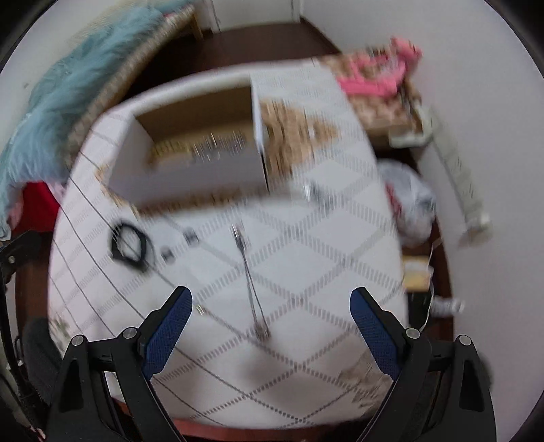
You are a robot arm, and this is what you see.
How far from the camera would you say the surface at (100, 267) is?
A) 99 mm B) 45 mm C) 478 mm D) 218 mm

D)

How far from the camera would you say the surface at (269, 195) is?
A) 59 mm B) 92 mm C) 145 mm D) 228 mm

D)

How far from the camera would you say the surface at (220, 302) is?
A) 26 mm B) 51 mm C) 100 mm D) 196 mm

D)

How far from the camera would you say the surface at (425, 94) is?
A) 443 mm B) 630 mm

A)

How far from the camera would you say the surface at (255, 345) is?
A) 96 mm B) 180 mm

B)

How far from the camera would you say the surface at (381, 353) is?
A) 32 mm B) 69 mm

B)

